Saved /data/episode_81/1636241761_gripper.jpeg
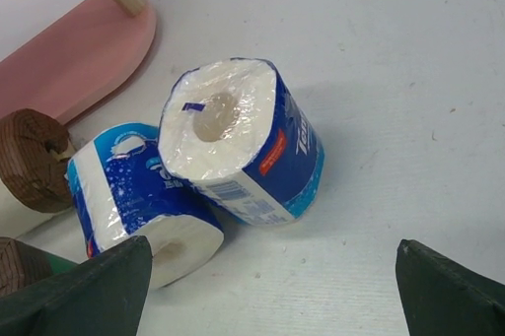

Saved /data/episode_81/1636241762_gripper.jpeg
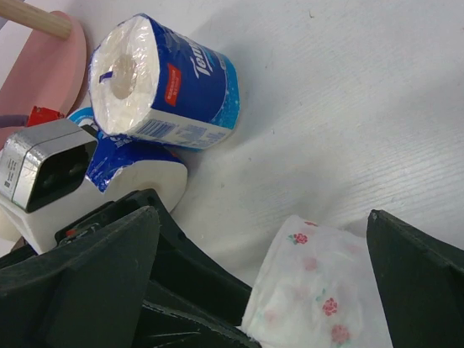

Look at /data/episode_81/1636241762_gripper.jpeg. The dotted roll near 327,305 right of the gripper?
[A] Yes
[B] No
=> A
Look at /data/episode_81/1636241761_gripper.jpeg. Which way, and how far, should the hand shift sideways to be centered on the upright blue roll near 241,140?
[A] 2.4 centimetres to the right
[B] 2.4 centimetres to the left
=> B
